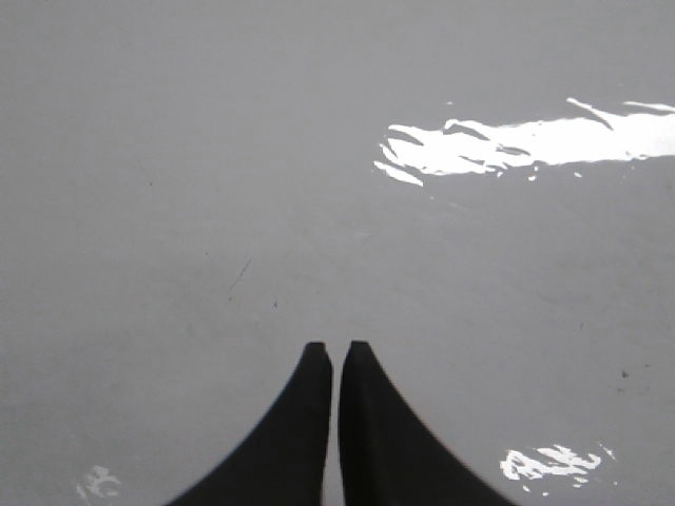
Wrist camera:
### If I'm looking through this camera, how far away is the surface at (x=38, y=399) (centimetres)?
21 cm.

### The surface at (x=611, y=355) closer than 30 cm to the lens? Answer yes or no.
Yes.

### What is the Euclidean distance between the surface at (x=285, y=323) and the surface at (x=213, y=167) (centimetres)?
They're about 8 cm apart.

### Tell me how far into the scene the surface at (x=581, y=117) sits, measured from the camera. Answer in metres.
It's 0.23 m away.

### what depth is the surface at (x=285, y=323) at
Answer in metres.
It's about 0.21 m away.

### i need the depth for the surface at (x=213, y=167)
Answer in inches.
I'd say 9 in.

